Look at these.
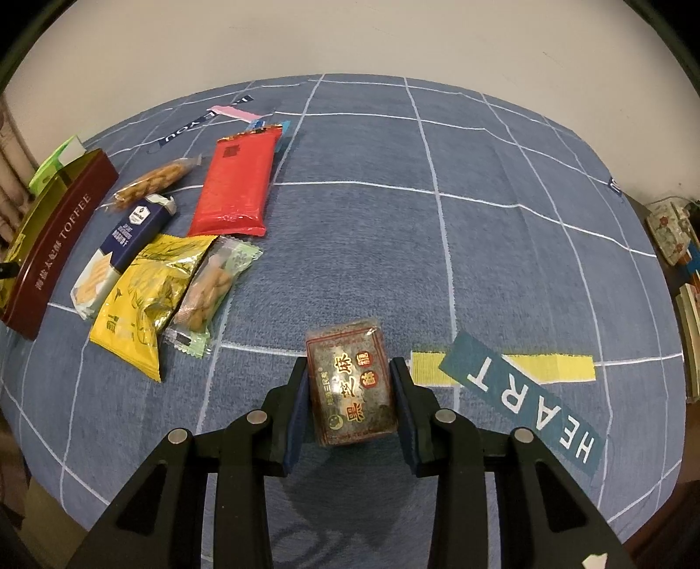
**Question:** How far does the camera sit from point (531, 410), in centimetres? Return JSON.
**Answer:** {"result_cm": 11.2}

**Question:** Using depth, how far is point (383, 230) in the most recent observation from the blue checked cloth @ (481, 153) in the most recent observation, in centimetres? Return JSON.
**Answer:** {"result_cm": 15.3}

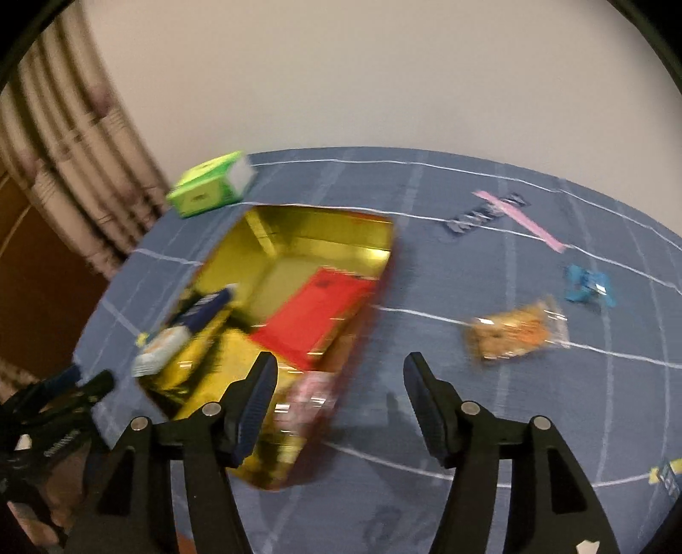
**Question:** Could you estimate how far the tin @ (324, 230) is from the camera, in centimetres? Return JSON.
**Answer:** {"result_cm": 27.5}

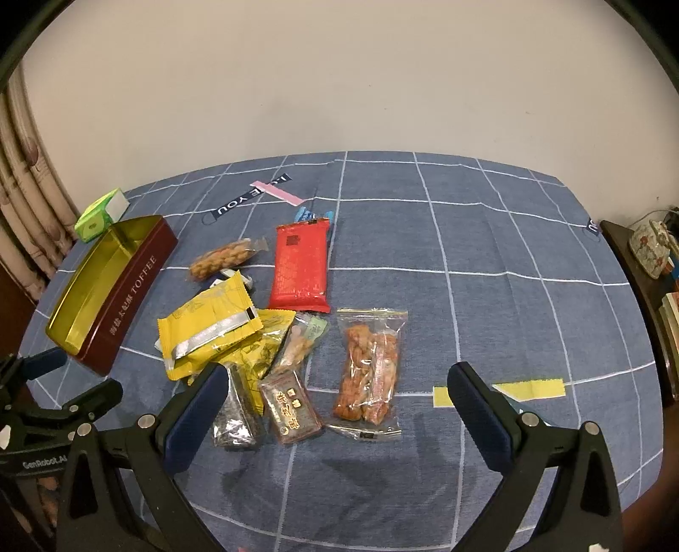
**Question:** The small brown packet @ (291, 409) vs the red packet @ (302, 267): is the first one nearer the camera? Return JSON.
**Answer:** {"result": true}

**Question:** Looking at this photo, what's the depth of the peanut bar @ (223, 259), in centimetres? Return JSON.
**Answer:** {"result_cm": 26.4}

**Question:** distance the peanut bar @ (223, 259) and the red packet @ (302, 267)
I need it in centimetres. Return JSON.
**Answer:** {"result_cm": 9.2}

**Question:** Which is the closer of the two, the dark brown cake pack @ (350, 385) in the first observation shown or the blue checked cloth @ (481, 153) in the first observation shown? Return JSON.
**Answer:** {"result": "dark brown cake pack"}

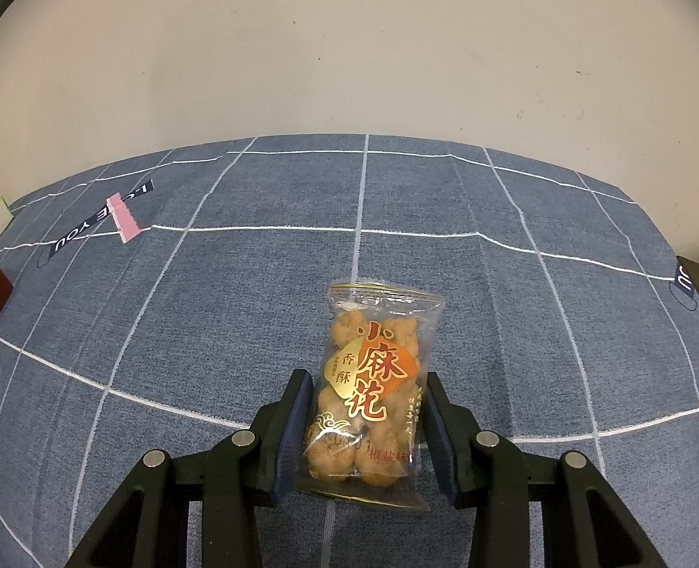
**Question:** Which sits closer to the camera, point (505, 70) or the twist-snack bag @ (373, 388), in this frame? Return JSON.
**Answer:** {"result": "twist-snack bag @ (373, 388)"}

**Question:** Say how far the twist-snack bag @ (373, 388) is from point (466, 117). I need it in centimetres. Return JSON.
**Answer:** {"result_cm": 29.6}

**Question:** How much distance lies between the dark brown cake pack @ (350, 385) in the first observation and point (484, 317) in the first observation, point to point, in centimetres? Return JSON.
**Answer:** {"result_cm": 8.7}

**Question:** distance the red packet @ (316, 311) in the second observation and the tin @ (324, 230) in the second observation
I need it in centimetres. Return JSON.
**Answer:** {"result_cm": 10.3}

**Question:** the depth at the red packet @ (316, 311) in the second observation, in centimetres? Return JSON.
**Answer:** {"result_cm": 21.1}

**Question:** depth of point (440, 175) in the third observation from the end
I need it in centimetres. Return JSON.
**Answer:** {"result_cm": 32.5}

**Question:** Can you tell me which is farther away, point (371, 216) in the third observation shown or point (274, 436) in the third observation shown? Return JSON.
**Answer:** {"result": "point (371, 216) in the third observation shown"}

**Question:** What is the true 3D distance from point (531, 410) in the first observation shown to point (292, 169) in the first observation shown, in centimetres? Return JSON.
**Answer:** {"result_cm": 23.2}

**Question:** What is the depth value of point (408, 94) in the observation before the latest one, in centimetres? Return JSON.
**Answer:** {"result_cm": 34.5}

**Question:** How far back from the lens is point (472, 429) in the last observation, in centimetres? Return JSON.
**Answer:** {"result_cm": 7.7}

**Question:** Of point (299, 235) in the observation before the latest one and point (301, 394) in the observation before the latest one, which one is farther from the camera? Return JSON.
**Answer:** {"result": "point (299, 235) in the observation before the latest one"}

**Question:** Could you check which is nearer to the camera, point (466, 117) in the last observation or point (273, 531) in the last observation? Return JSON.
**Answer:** {"result": "point (273, 531) in the last observation"}

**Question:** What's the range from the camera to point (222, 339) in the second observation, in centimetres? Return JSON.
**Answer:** {"result_cm": 19.7}

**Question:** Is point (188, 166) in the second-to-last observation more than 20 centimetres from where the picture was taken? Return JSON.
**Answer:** {"result": true}

